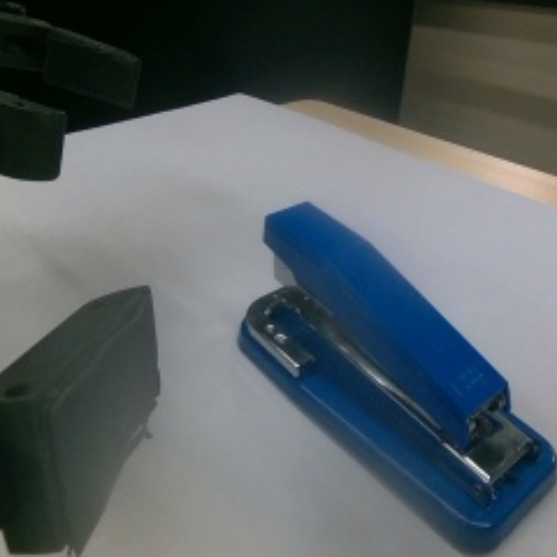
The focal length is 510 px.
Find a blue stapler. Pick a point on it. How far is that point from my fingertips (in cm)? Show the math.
Where the fingertips would meet: at (361, 307), depth ~ 11.2 cm
Blue stapler: at (349, 340), depth ~ 19.1 cm
Ahead = object depth - fingertip depth = 19.1 - 11.2 = 7.9 cm
Right of the fingertips ~ 0.2 cm
Down from the fingertips ~ 1.7 cm
Distance = sqrt(ahead**2 + right**2 + down**2) = sqrt(7.9**2 + 0.2**2 + 1.7**2) = 8.1 cm
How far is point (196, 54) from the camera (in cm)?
83.2
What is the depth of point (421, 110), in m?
1.60
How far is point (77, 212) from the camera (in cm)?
33.3
